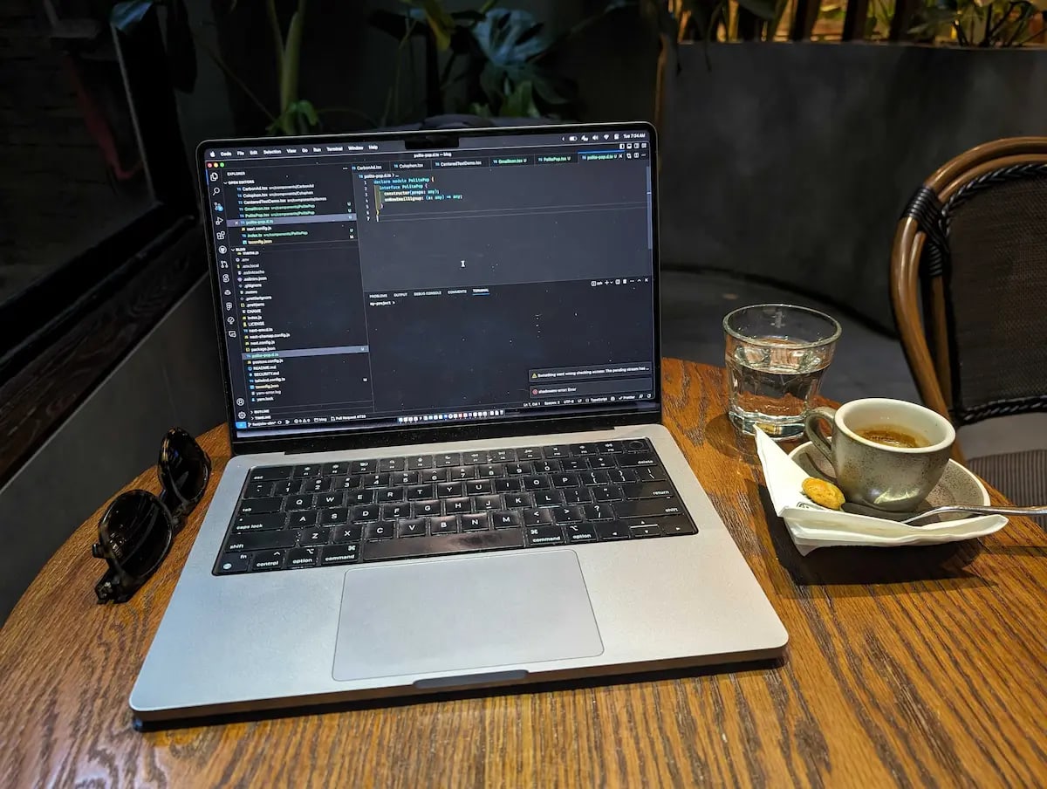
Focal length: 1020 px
the keyboard key seen at (x=441, y=544) maximum length (inches): 3.7
the white napkin seen at (x=848, y=524) depth (inches): 22.4
real length of the laptop keyboard (inches): 10.6
